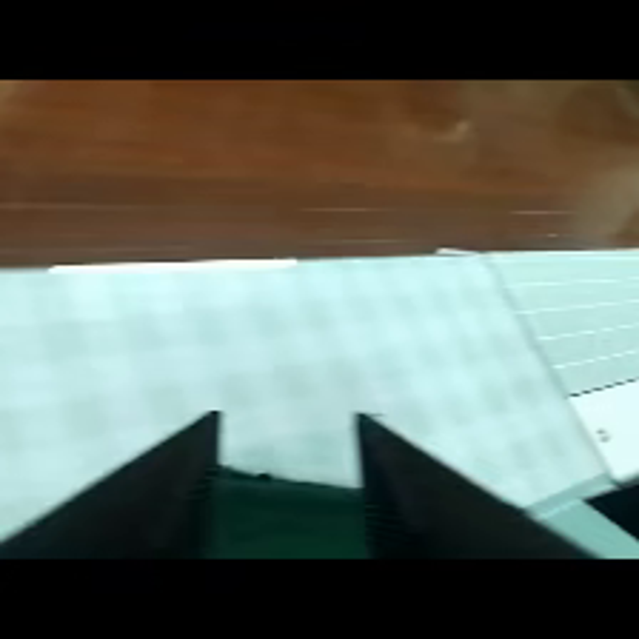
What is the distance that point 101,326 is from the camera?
2.141 ft

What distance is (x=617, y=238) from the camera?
4.558 ft

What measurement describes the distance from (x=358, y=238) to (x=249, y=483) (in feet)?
1.380

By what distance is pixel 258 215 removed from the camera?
851 mm

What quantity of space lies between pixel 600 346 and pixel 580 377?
0.381 feet

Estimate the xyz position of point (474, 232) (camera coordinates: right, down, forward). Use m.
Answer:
(0.285, -0.158, 1.103)

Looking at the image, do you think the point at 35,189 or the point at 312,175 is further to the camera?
the point at 312,175

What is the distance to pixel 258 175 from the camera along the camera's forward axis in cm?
88.8

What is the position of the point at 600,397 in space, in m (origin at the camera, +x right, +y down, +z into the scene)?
(0.467, 0.104, 1.057)

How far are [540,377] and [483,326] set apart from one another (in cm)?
11.4

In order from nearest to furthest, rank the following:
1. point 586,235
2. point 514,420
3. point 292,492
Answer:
point 292,492 → point 514,420 → point 586,235

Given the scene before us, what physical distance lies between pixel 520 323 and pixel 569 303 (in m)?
0.166

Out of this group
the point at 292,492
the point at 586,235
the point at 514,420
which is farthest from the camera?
the point at 586,235

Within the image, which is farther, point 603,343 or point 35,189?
point 603,343

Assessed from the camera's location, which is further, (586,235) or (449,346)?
(586,235)

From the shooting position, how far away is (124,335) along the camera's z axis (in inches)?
26.02

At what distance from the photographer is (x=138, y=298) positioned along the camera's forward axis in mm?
691

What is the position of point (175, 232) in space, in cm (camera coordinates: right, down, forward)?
(-13.6, -10.9, 76.3)

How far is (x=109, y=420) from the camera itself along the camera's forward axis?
61.0 centimetres

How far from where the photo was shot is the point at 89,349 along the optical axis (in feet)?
2.079

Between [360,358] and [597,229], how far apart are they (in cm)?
78.5

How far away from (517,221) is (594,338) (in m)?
0.240

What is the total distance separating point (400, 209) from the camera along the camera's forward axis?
1.023 metres
